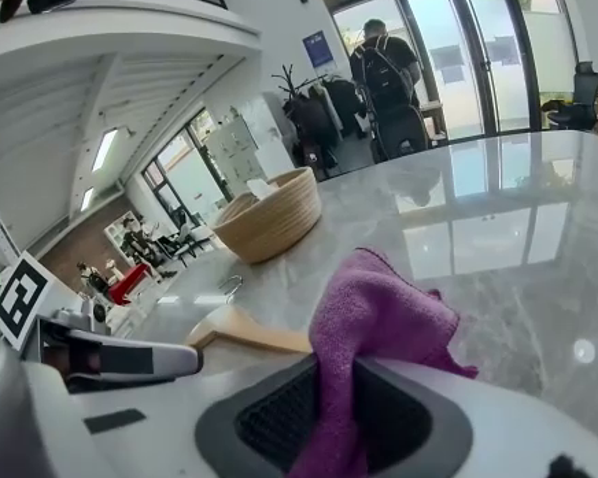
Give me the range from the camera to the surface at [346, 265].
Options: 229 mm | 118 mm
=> 118 mm
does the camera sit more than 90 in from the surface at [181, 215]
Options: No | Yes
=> Yes
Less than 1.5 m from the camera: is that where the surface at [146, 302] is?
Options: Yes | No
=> No
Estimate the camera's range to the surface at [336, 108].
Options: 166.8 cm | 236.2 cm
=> 236.2 cm
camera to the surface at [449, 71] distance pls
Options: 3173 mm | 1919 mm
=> 1919 mm
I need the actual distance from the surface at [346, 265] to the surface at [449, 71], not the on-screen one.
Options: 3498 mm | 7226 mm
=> 3498 mm
